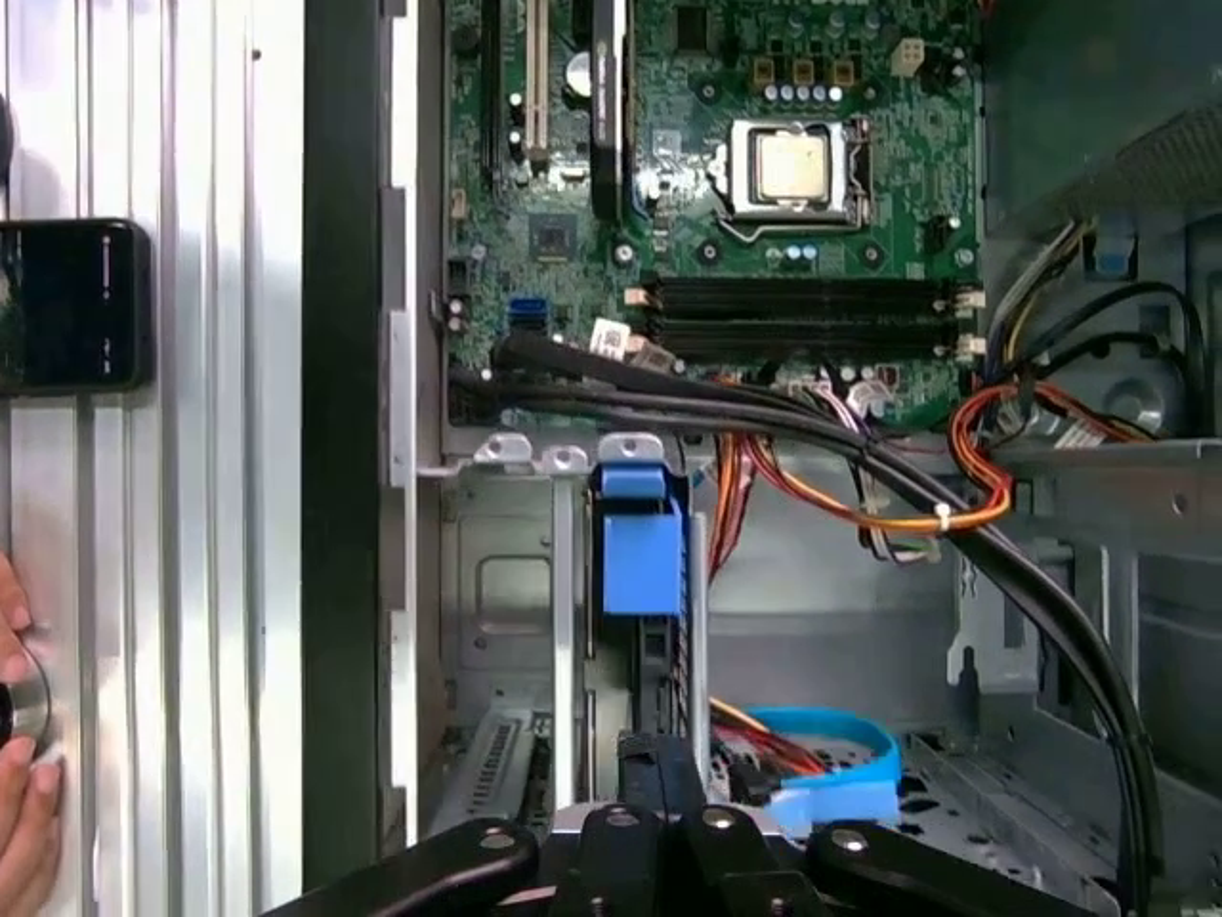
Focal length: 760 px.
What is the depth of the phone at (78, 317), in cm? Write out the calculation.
True size ~ 8.0 cm
Edge pixels: (78, 218), (78, 392)
Size in the image = 392 - 218 = 174 px
Distance from the camera = focal length * true size / size in the image = 760 * 8.0 / 174 = 34.9 cm
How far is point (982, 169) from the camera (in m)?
0.355
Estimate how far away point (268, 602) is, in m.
0.359
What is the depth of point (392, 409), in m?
0.192
